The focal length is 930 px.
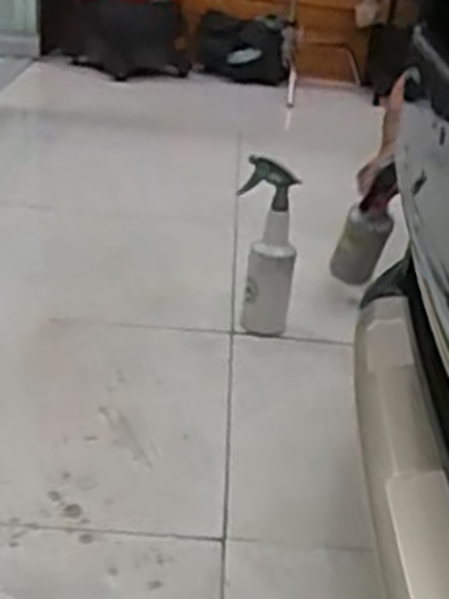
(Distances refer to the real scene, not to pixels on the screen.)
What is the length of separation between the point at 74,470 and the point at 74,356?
0.346m

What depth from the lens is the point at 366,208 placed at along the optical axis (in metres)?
1.636

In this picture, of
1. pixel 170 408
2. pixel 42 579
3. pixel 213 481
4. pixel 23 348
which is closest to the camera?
pixel 42 579

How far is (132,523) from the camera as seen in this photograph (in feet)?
3.707

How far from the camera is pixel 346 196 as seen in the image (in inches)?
65.71

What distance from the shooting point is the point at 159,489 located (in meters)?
1.177

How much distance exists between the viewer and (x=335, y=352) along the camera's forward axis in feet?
5.232

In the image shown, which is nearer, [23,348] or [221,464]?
[221,464]

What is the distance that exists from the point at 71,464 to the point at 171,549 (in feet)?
0.691

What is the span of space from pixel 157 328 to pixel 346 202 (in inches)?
15.92

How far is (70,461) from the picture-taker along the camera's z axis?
1231 mm

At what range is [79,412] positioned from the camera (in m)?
1.330

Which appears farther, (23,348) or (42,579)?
(23,348)

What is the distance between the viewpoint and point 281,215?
5.157 ft

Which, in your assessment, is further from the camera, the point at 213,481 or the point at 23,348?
the point at 23,348

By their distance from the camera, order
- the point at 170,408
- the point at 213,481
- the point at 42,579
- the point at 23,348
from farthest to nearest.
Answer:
the point at 23,348 > the point at 170,408 > the point at 213,481 > the point at 42,579

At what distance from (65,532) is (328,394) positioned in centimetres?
54.6

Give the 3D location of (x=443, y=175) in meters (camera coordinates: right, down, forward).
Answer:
(0.176, -0.099, 0.742)

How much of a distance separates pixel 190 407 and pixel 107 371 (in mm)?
189

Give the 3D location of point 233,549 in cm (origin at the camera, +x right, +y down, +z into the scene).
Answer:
(1.1, 29.5, 108.5)

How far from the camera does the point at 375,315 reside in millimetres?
1039

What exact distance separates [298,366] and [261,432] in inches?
7.42

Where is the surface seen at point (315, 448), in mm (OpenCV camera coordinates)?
(138, 226, 1396)
